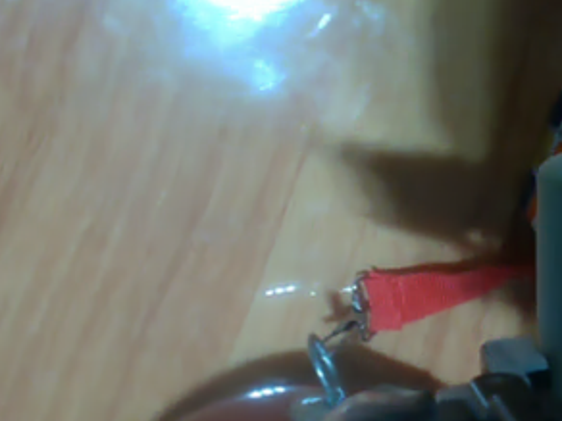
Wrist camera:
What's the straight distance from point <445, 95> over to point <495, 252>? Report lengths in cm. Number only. 7.1
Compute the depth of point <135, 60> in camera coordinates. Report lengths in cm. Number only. 35.1
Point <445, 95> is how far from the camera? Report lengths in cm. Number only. 34.6
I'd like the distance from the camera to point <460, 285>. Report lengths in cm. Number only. 36.3
